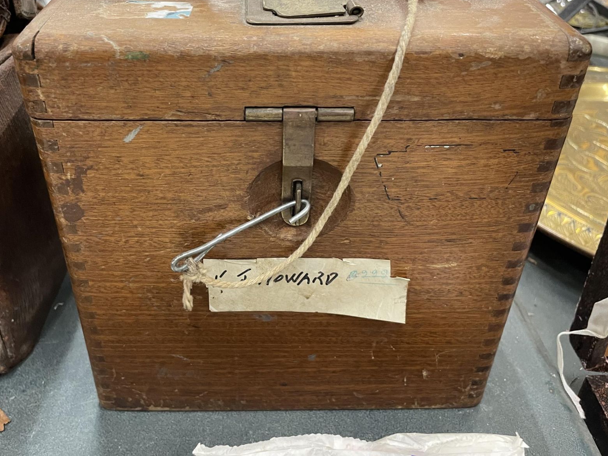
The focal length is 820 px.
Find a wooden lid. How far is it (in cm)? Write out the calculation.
Location: (297, 60)
Edge pixels: (18, 46), (589, 51)
Apparent span = sqrt((589 - 18)^2 + (51 - 46)^2) = 571 px
Actual span ≈ 27.8 cm
Depth = focal length * actual span / apparent span = 820 * 27.8 / 571 = 39.9 cm
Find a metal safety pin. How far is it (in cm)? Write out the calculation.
Location: (235, 231)
Edge pixels: (170, 264), (307, 200)
Apparent span = sqrt((307 - 170)^2 + (264 - 200)^2) = 151 px
Actual span ≈ 7.9 cm
Depth = focal length * actual span / apparent span = 820 * 7.9 / 151 = 42.9 cm
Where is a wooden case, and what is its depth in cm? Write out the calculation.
Location: (225, 167)
Edge pixels: (50, 185), (552, 167)
Apparent span = sqrt((552 - 50)^2 + (185 - 167)^2) = 502 px
Actual span ≈ 26.3 cm
Depth = focal length * actual span / apparent span = 820 * 26.3 / 502 = 43.0 cm
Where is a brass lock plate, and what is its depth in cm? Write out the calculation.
Location: (298, 148)
Edge pixels: (293, 225), (300, 107)
Apparent span = sqrt((300 - 293)^2 + (225 - 107)^2) = 118 px
Actual span ≈ 5.9 cm
Depth = focal length * actual span / apparent span = 820 * 5.9 / 118 = 41.0 cm
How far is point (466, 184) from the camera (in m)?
0.429
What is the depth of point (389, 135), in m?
0.415
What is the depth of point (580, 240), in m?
0.586
